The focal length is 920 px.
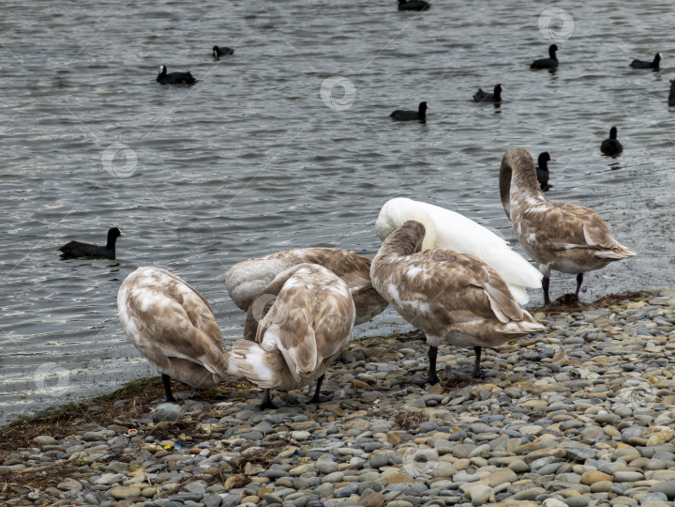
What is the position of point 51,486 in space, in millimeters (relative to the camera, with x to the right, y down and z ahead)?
(-1915, 1557, 6124)

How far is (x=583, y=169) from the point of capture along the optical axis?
57.4 ft

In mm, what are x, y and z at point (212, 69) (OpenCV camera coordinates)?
(-3436, -5057, 25216)

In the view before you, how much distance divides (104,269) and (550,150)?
32.5ft

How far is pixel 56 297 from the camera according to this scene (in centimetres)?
1156

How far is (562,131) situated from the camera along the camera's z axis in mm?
20202

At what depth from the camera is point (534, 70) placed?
25806 mm

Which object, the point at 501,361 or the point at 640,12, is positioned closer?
the point at 501,361

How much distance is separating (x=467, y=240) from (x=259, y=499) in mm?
4684

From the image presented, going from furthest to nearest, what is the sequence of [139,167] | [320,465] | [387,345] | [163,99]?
[163,99] → [139,167] → [387,345] → [320,465]

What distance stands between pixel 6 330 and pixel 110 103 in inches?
478

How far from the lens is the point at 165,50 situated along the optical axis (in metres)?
26.8

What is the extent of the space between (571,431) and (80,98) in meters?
18.3

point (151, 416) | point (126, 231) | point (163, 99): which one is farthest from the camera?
point (163, 99)

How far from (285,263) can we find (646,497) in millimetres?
4962

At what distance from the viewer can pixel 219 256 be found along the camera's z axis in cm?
1292

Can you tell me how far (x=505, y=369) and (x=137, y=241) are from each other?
755cm

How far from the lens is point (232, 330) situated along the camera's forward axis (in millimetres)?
10023

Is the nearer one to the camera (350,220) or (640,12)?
(350,220)

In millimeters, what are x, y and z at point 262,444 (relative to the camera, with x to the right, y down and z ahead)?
(-533, 1348, 6497)

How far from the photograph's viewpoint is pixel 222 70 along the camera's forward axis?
24830mm

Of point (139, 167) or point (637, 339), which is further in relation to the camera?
point (139, 167)

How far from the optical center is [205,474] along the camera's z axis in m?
6.03
